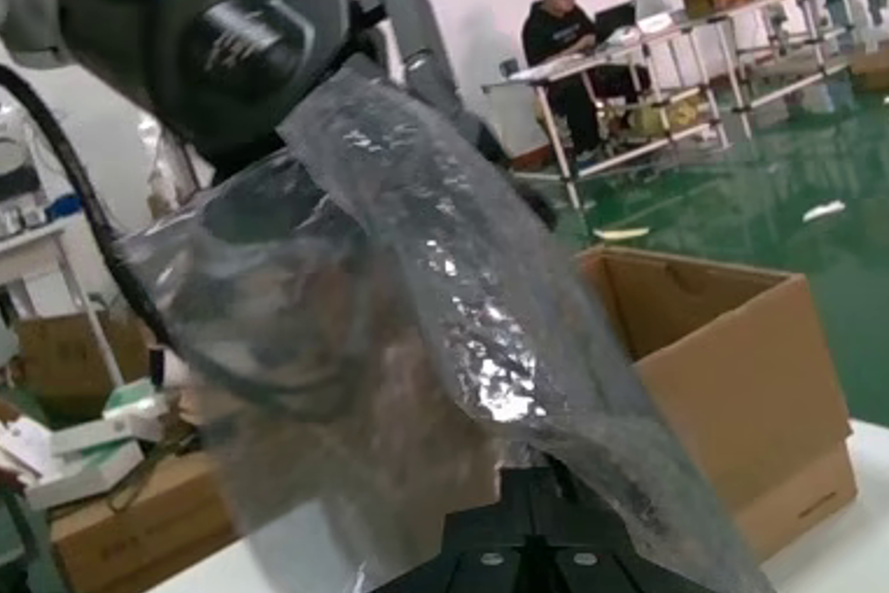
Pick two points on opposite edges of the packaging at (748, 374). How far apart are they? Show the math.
True span ≈ 20.9 cm
Edge pixels: (682, 256), (828, 515)
Span in the image = √((828 - 682)² + (515 - 256)²) = 297 px
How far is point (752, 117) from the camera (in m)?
5.198
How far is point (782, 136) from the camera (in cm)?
468.8
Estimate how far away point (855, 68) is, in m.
4.961
